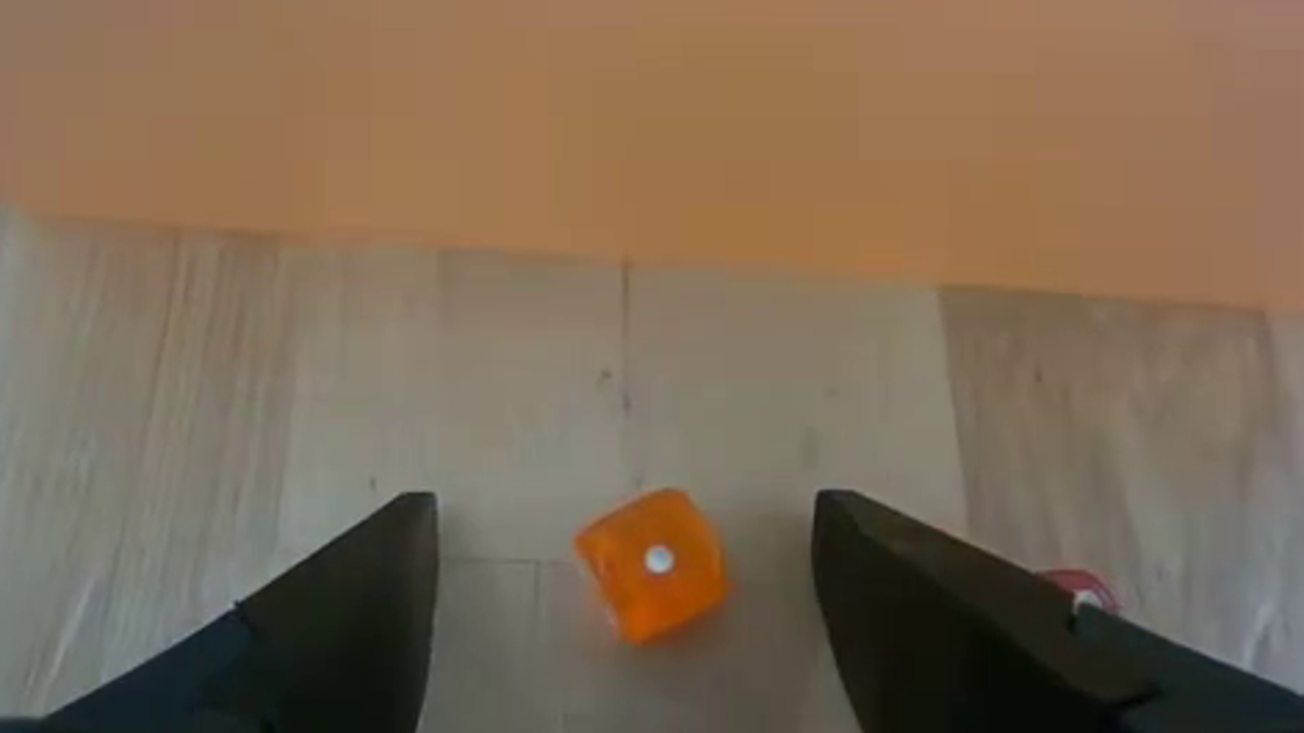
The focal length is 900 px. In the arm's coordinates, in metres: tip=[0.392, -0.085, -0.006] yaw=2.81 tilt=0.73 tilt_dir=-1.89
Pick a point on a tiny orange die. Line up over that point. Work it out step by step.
Tiny orange die: pixel (652, 573)
Going straight down, the gripper lands at: (636, 515)
Offset right in the picture: about 0.001 m
Offset up in the picture: about -0.007 m
Picture right, in the arm's axes = (cos(yaw), sin(yaw)) = (cos(2.81), sin(2.81)) = (-0.946, 0.326)
Picture up, in the arm's axes = (-sin(yaw), cos(yaw)) = (-0.326, -0.946)
Move = offset right * picture right + offset up * picture up = 0.001 * (-0.946, 0.326) + (-0.007) * (-0.326, -0.946) = (0.001, 0.007) m
Target = tip + move = (0.392, -0.085) + (0.001, 0.007) = (0.393, -0.078) m
Distance to move = sqrt(0.001^2 + 0.007^2) = 0.007 m
Lined up before the move (within 0.02 m)? 0.007 < 0.02, so yes
